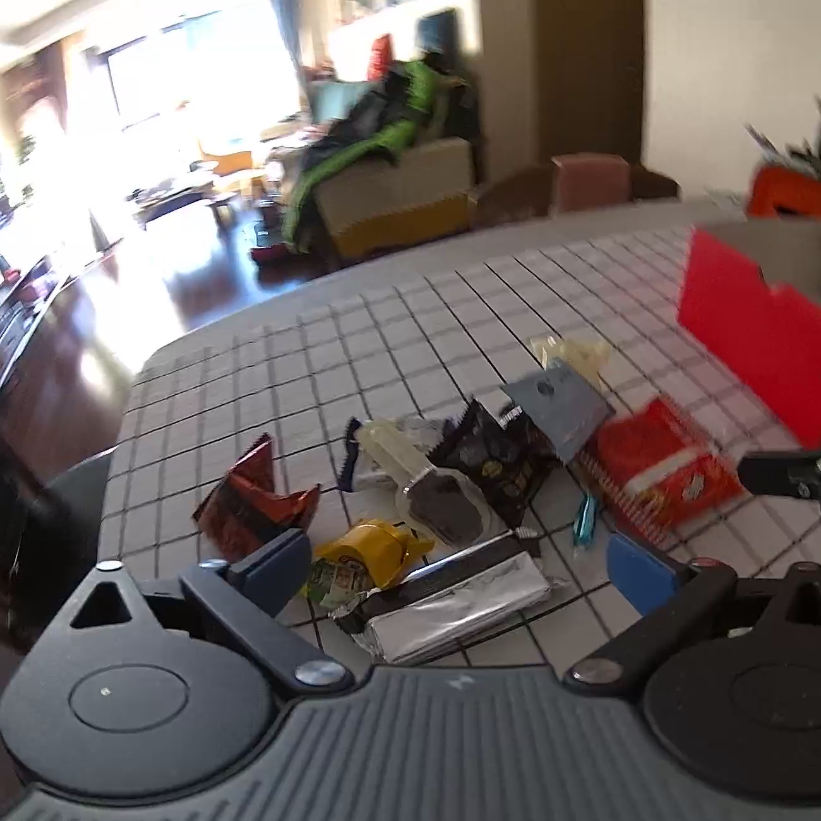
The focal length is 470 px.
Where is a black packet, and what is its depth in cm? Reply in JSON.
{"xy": [503, 460], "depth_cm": 28.2}
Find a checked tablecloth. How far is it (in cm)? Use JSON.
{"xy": [352, 341], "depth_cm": 45.6}
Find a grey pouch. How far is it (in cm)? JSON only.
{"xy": [559, 403], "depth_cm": 29.2}
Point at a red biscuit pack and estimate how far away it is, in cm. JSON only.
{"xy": [661, 472], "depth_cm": 27.9}
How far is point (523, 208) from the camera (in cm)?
80.3
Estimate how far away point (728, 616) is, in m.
0.08
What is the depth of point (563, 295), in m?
0.49
